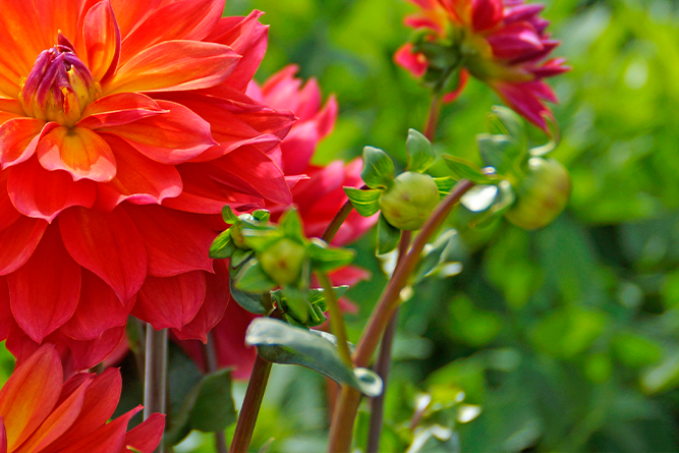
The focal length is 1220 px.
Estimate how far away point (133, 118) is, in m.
0.381
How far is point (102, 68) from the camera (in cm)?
40.7
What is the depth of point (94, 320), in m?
0.366
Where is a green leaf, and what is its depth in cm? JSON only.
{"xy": [307, 352], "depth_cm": 33.3}
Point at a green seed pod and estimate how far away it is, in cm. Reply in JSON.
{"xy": [541, 194], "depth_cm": 37.8}
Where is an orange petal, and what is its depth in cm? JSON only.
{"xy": [175, 67], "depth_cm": 38.5}
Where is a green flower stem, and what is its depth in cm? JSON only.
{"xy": [336, 318], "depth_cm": 33.7}
